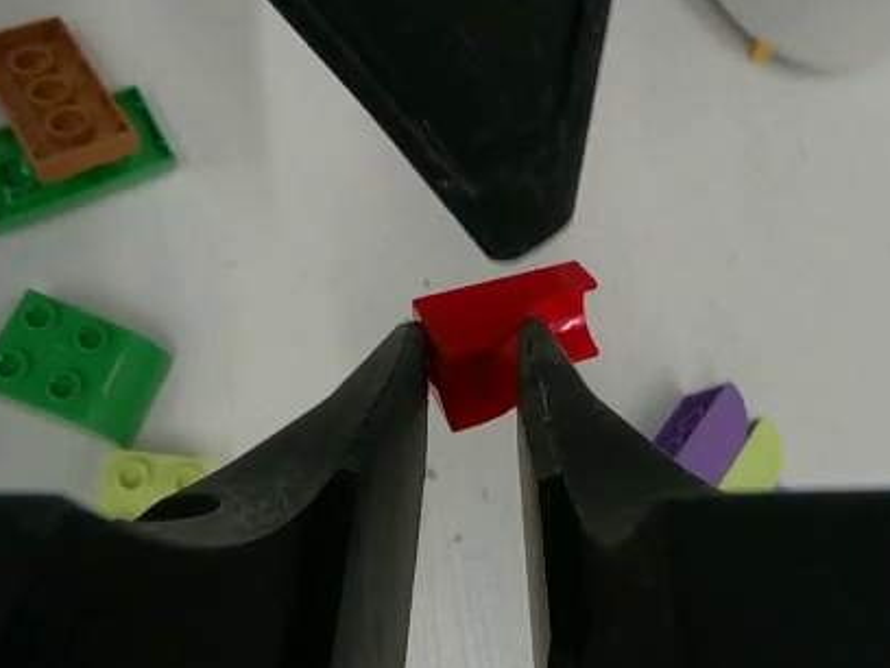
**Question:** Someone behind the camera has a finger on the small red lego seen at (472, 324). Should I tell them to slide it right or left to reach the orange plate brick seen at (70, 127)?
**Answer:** left

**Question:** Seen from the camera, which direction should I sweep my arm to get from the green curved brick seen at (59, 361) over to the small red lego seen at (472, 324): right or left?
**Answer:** right

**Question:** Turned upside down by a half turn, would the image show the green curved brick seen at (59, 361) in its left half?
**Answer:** no

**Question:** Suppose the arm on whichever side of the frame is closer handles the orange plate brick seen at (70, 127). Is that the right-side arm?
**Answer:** no

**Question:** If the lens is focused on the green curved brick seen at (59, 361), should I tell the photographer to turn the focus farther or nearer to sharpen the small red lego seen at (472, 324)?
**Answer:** nearer

